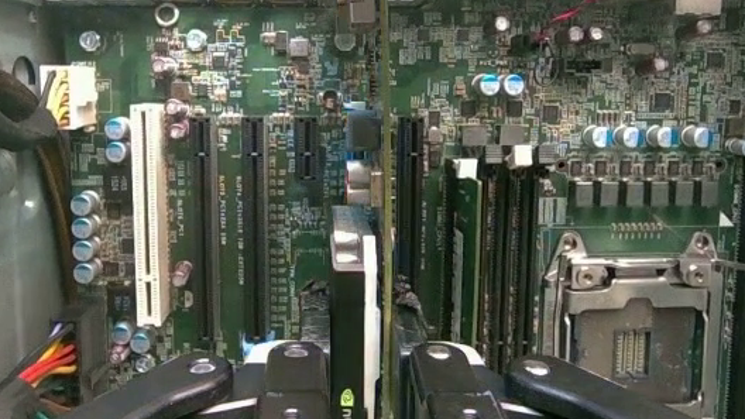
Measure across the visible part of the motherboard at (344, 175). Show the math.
Real size ~ 27.3 cm
Edge pixels: (73, 157), (738, 202)
Size in the image = sqrt((738 - 73)**2 + (202 - 157)**2) = 667 px
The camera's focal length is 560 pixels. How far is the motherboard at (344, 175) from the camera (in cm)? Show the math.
Depth = focal length * real size / size in the image = 560 * 27.3 / 667 = 22.9 cm
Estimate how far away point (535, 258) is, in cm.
22.5
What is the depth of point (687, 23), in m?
0.219
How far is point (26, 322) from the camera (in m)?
0.201
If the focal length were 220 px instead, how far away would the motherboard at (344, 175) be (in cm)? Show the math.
Depth = focal length * real size / size in the image = 220 * 27.3 / 667 = 9.0 cm
